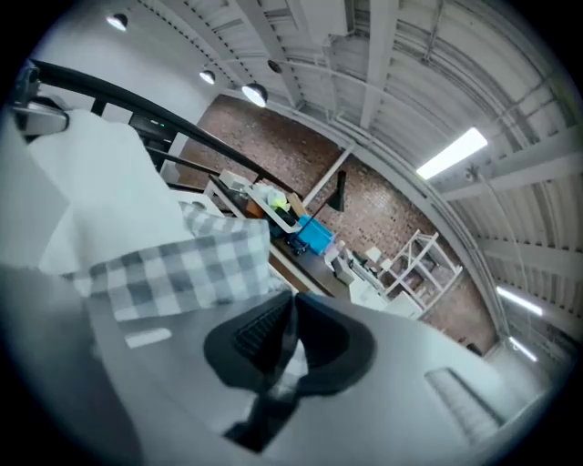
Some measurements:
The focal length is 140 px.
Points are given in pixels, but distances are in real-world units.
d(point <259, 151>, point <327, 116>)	184.7 centimetres
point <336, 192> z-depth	74.8 centimetres
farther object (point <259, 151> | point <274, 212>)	Point <259, 151>
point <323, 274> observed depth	75.0 centimetres
